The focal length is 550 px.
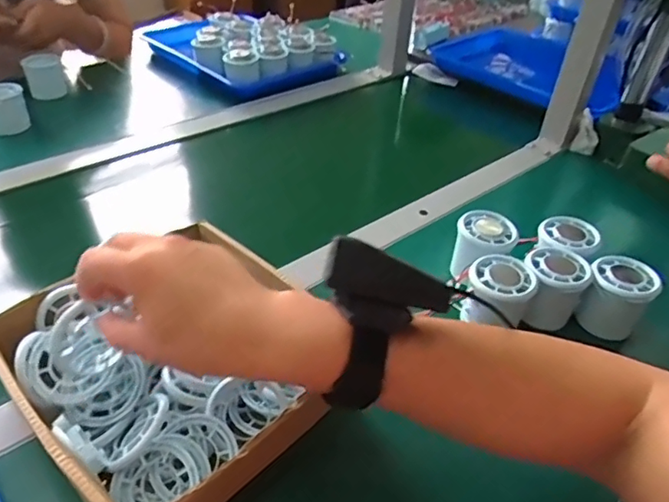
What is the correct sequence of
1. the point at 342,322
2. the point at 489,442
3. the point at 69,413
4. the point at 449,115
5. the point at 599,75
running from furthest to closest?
the point at 449,115, the point at 599,75, the point at 69,413, the point at 489,442, the point at 342,322

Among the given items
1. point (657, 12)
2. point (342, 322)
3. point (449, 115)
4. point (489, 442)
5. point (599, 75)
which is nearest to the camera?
point (342, 322)

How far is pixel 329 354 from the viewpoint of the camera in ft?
0.985

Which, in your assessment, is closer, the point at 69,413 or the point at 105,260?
the point at 105,260

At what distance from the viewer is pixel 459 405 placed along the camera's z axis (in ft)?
1.069

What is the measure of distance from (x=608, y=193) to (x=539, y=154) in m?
0.105

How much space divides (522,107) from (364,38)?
0.455 meters

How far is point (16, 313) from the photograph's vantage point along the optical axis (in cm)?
40.3

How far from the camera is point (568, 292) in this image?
1.583 feet

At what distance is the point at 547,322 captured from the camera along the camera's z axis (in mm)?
512

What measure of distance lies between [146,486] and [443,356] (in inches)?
8.25

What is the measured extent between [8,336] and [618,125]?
759 millimetres

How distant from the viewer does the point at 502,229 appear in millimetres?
532

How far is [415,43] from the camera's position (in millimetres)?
1027

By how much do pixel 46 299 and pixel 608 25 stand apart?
721 millimetres

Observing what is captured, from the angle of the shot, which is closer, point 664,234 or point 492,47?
point 664,234

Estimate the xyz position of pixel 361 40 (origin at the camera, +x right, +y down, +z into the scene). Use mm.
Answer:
(59, -461, 1202)

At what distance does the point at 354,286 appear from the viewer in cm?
29.8

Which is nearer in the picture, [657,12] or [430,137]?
[657,12]

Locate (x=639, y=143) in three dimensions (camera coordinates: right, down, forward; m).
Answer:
(0.392, -0.138, 0.713)

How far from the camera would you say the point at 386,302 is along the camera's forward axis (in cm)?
30.1

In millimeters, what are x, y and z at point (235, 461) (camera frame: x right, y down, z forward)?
(-57, 121, 315)

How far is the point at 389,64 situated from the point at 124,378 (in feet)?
2.450
